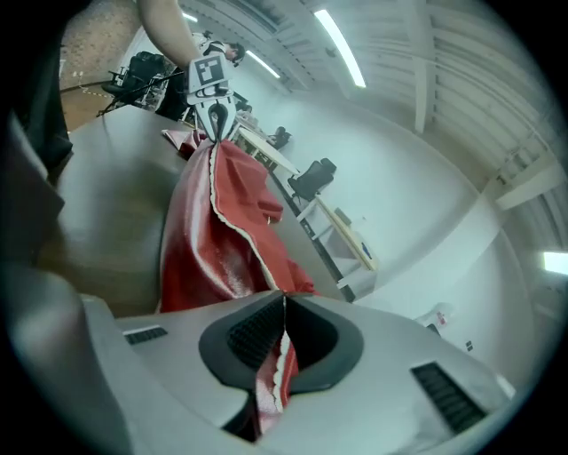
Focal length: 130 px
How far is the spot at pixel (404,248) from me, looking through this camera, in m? Approx. 1.521 metres
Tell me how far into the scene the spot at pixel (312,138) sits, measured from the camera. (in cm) Approx. 277.8 centimetres
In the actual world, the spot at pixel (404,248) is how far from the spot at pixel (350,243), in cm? Approx. 112.2 centimetres
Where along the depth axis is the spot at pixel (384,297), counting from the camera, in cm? Approx. 143.1 centimetres
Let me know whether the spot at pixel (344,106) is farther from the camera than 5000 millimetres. No
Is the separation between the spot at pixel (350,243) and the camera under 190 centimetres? Yes
